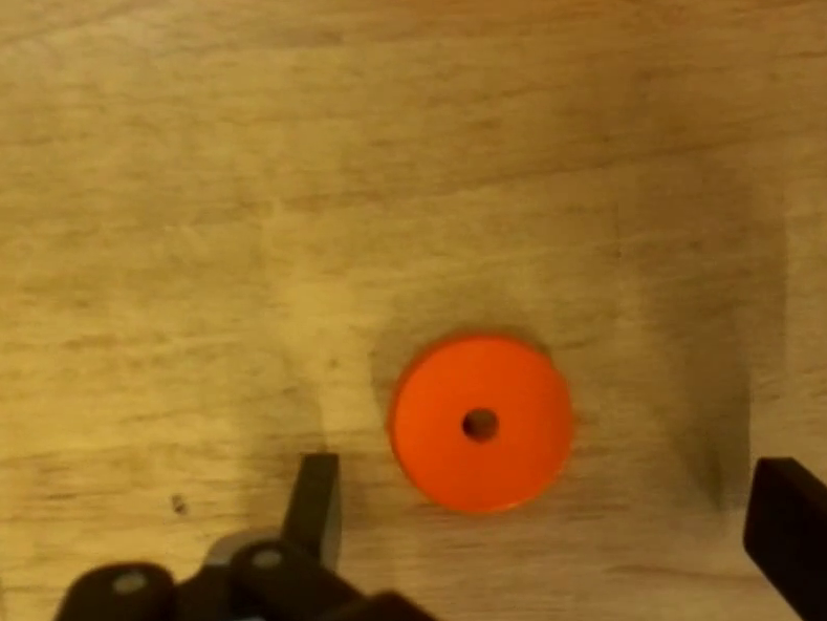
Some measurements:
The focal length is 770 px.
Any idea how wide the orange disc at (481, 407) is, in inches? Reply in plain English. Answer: The orange disc at (481, 407) measures 1.4 in across.
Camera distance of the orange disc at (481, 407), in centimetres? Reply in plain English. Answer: The distance from the camera to the orange disc at (481, 407) is 15.1 cm.
